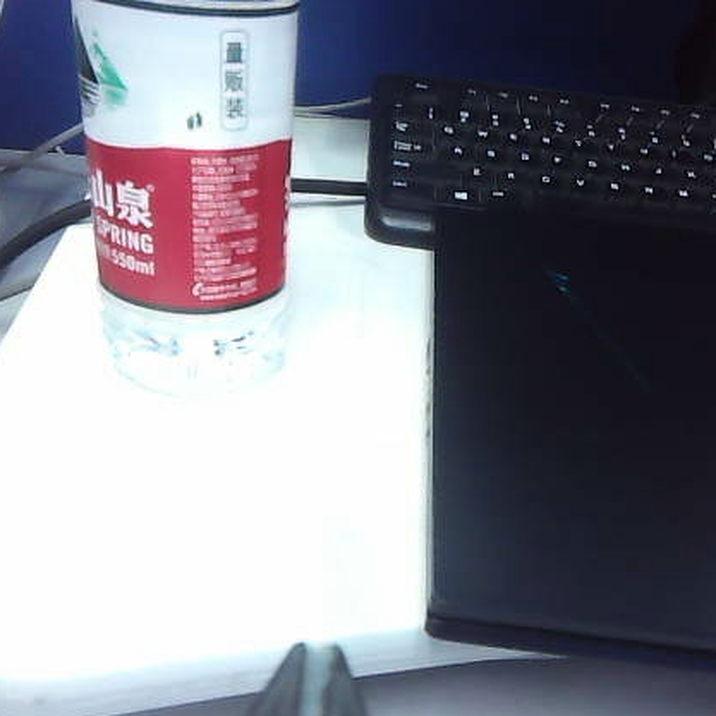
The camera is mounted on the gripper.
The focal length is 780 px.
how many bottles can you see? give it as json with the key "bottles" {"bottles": 1}
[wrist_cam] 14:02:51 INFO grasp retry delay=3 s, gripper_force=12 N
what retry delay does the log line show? 3 s
How much left-right adjustment before the fingers are lined up with the white board at (170, 510)? Reply in plain English. It comes to 5.4 centimeters left.
How far do I shift left or right to line up with the keyboard at (651, 157)? Reply in plain English. Just about 15.1 centimeters right.
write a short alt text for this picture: a water bottle with a red and white label stands on a bright white surface beside a black keyboard and a flat dark object.
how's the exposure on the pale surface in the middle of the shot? overexposed, blown out to white
How far forward along the approach axis does the white board at (170, 510) sit relative to the gripper's fingertips? Reply in plain English. 10.3 centimeters along the approach axis.
